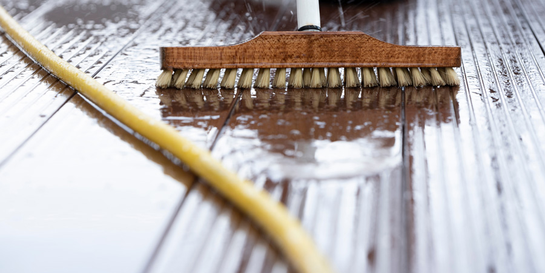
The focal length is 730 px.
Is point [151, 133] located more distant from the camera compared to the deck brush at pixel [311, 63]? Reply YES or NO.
NO.

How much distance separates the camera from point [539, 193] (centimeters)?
Around 54.7 cm.

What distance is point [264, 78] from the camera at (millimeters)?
Around 744 mm.

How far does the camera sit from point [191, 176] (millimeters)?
Around 574 mm.

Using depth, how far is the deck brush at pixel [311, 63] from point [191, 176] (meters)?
Around 0.221 m.

